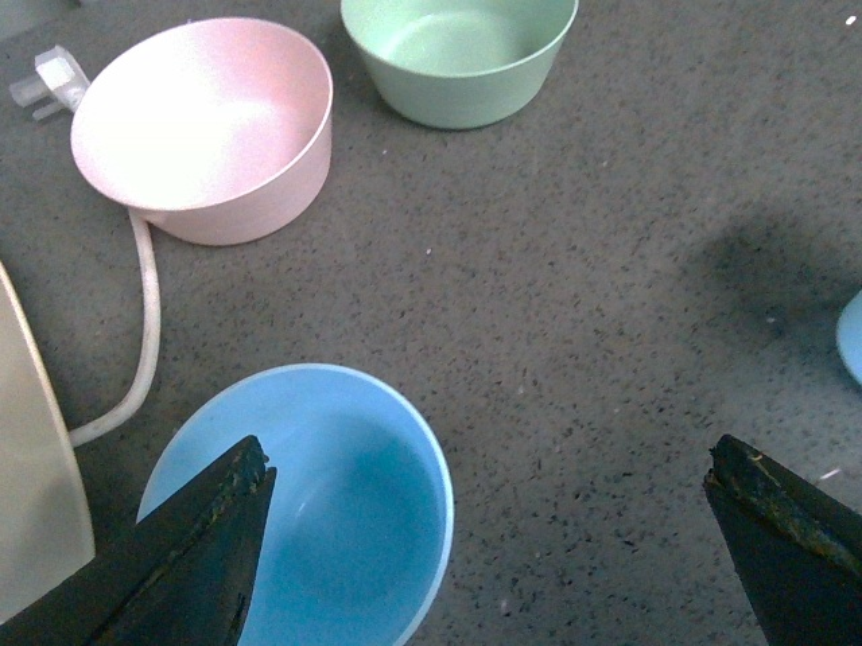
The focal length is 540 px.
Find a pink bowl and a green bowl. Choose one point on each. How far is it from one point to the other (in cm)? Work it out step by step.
Pink bowl: pixel (202, 131), depth ~ 28.6 cm
Green bowl: pixel (453, 63), depth ~ 30.3 cm
Offset across the image ~ 14.2 cm
Depth offset = 30.3 - 28.6 = 1.7 cm
Straight-line distance = sqrt(offset across the image**2 + depth offset**2) = sqrt(14.2**2 + 1.7**2) = 14.3 cm
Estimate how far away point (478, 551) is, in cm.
20.1
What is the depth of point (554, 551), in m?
0.20
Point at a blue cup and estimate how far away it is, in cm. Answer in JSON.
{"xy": [357, 537], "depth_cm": 20.2}
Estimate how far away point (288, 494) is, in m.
0.20
